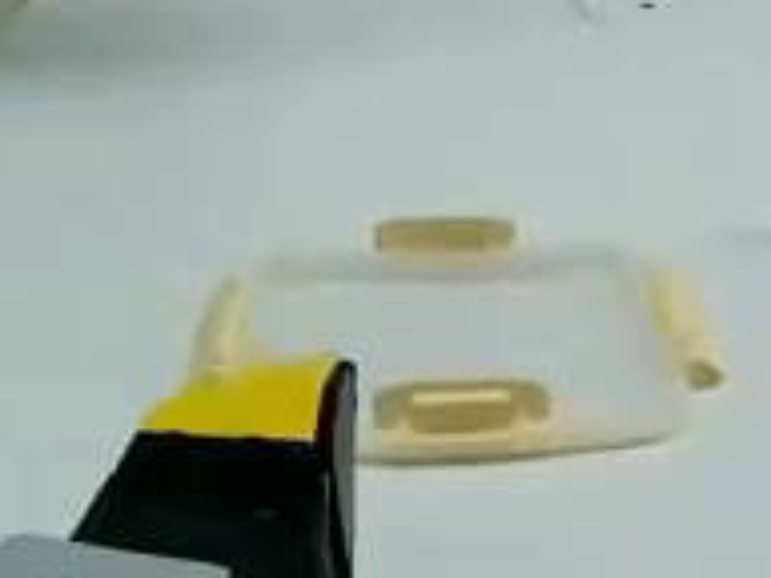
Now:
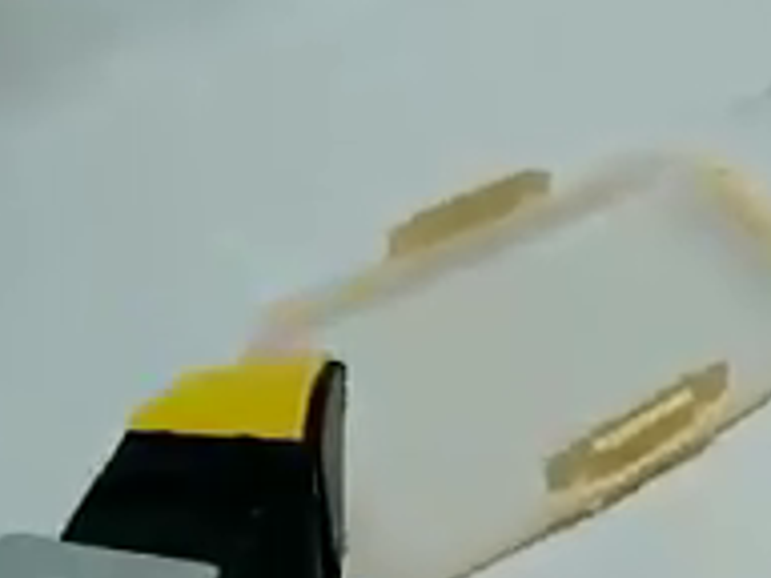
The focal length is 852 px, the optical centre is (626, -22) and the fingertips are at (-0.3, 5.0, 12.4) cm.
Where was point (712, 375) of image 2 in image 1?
[531, 392]
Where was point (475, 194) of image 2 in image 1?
[453, 221]
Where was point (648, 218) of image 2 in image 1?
[594, 291]
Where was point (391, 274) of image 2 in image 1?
[368, 264]
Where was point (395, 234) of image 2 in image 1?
[380, 229]
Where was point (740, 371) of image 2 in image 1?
[571, 409]
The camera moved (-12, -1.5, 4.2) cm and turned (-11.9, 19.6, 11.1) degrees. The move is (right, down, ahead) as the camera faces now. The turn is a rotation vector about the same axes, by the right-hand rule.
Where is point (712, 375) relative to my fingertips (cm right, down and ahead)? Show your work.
Same point in image 1: (531, 392)
Lens distortion: large, but it mostly cancels out here
Without the rotation = (531, 392) rotated by (11.9, -19.6, -11.1) degrees = (303, 253)
Parallax in x = 303 - 712 = -409 px
Pixels from centre = 303 - 626 = -323 px
Depth = (focal length × move right - pixels from centre × move ahead) / parallax = (852 × (-12) - (-323) × 4.2) / (-409) = (-10224 - (-1356.6)) / (-409) = -8867.4 / (-409) = 21.7 cm
Right of the camera ≈ 2.4 cm
Down from the camera ≈ 11.0 cm
From the fingertips = (right, down, depth) - fingertips = (2.4, 11.0, 21.7) - (-0.3, 5.0, 12.4) = (2.7, 6.0, 9.3) cm
Between the fingers? no
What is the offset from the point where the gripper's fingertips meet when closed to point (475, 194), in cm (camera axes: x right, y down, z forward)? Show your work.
Same point in image 1: (453, 221)
Lens distortion: small
Without the rotation = (453, 221) rotated by (11.9, -19.6, -11.1) degrees = (170, 117)
Parallax in x = 170 - 475 = -305 px
Pixels from centre = 170 - 626 = -456 px
Depth = (focal length × move right - pixels from centre × move ahead) / parallax = (852 × (-12) - (-456) × 4.2) / (-305) = (-10224 - (-1915.2)) / (-305) = -8308.8 / (-305) = 27.2 cm
Right of the camera ≈ -5.0 cm
Down from the camera ≈ 7.1 cm
From the fingertips = (right, down, depth) - fingertips = (-5.0, 7.1, 27.2) - (-0.3, 5.0, 12.4) = (-4.7, 2.1, 14.8) cm
Between the fingers? no
